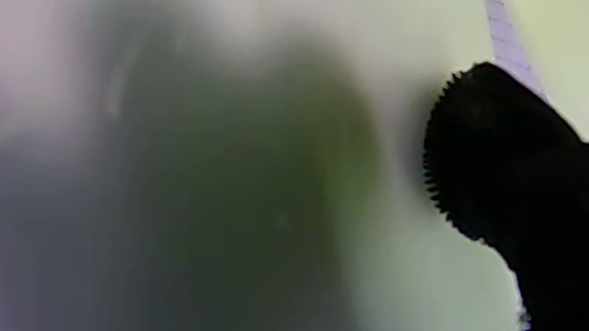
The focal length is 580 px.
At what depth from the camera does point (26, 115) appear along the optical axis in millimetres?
74

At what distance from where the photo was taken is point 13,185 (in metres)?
0.07

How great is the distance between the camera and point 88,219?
0.260ft

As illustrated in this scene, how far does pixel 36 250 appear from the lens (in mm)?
76

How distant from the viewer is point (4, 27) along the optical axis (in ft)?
0.24

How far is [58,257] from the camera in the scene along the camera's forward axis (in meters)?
0.08

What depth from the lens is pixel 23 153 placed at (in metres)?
0.07

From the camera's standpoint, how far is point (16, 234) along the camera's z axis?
74 millimetres

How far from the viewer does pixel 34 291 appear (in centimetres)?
7.6

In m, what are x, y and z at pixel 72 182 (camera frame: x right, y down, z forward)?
(-0.029, 0.002, 0.078)
